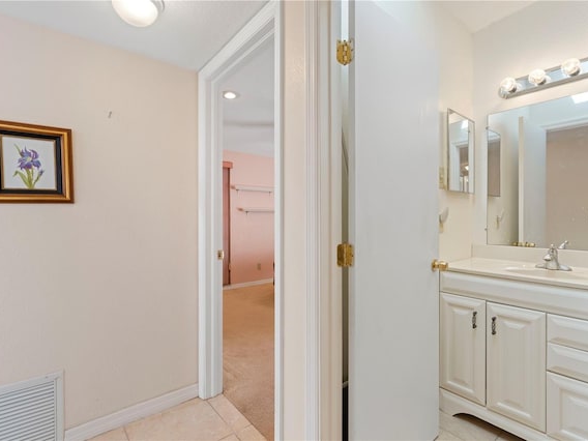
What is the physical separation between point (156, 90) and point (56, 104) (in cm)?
53

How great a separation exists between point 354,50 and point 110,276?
68.4 inches

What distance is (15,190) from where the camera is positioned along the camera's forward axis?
1.42 m

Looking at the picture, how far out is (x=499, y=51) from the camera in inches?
83.3

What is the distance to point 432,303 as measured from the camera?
5.06ft

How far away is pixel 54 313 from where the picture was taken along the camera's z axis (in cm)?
153

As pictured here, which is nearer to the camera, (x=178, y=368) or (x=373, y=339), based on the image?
(x=373, y=339)

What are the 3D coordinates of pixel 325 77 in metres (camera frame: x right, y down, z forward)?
(0.12, -0.53, 1.07)

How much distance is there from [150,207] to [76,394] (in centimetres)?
110

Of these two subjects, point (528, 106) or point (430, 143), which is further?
point (528, 106)

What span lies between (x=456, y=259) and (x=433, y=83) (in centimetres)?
120

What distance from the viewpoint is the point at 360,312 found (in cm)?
113

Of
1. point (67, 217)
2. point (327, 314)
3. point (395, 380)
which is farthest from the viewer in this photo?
point (67, 217)

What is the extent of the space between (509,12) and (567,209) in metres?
1.42

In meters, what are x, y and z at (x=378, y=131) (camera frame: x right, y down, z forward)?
(0.35, -0.36, 1.19)

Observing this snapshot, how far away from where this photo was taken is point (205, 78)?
1906mm

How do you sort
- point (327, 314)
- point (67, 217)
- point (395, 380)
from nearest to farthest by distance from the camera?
point (327, 314)
point (395, 380)
point (67, 217)

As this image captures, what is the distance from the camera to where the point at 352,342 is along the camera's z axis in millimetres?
1122

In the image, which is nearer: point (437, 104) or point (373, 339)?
point (373, 339)

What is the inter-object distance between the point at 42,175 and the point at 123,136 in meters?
0.45

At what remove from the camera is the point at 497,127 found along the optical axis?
2.14 meters

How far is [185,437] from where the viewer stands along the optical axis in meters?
1.62

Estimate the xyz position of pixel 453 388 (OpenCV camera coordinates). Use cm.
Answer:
(97, 102, 176)
